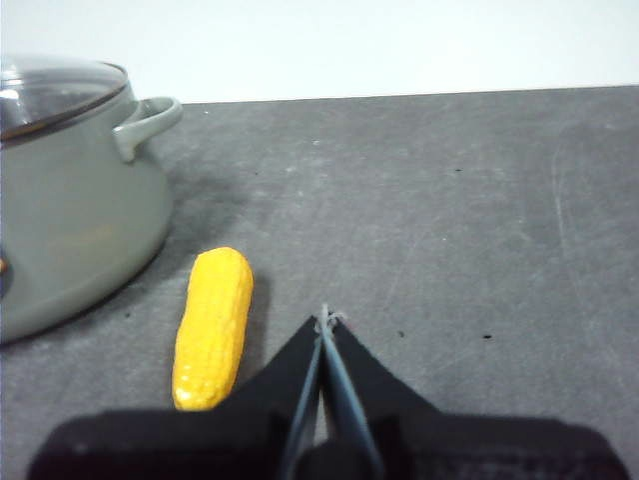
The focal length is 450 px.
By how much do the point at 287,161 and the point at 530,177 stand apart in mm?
267

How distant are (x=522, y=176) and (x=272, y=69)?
0.443 metres

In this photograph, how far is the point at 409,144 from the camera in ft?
1.799

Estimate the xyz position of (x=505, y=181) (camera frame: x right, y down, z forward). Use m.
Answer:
(0.177, -0.057, 0.448)

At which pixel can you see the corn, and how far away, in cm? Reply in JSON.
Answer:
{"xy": [212, 326], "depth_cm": 26.2}

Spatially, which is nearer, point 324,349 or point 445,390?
point 324,349

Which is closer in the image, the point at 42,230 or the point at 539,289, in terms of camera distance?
the point at 42,230

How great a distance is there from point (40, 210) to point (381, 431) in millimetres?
273

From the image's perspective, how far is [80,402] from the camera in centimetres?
26.6

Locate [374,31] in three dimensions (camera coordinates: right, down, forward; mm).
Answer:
(70, -306, 668)

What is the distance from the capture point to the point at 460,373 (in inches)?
10.26

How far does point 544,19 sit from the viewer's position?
62.7 cm

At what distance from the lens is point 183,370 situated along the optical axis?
241 millimetres

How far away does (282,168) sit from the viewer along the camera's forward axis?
20.56 inches

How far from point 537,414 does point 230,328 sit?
0.174 m

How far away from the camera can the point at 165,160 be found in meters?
0.568

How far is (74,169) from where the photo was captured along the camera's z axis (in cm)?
28.0

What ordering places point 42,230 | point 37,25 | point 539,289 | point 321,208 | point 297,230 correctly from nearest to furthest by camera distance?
1. point 42,230
2. point 539,289
3. point 297,230
4. point 321,208
5. point 37,25
